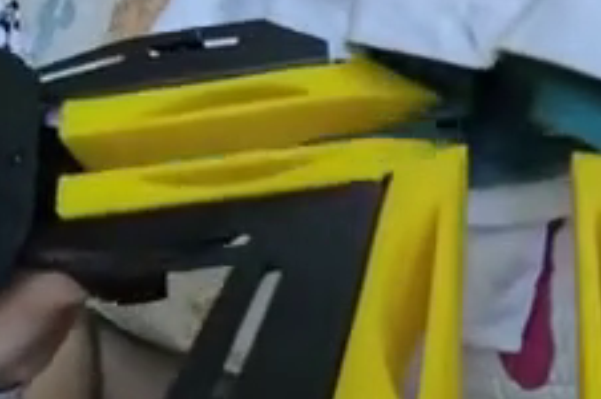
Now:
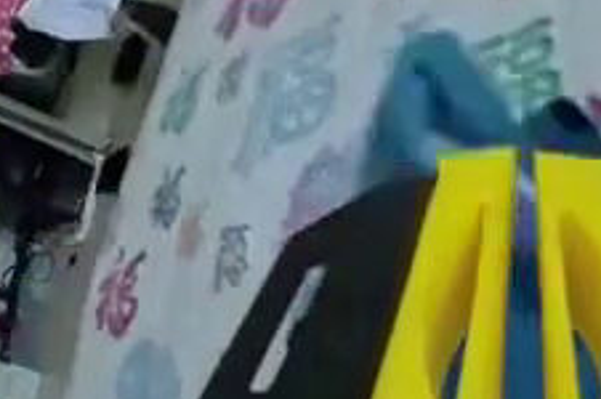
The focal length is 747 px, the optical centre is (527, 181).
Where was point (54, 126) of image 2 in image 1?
out of view
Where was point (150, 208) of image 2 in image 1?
out of view
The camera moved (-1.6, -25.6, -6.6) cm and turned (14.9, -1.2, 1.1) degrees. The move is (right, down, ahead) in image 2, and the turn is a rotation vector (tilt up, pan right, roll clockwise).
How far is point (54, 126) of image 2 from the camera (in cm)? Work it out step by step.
In image 1: out of view, so can't triangulate
Estimated depth ~ 211.7 cm
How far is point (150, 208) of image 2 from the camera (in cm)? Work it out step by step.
In image 1: out of view, so can't triangulate
Estimated depth ~ 81.7 cm
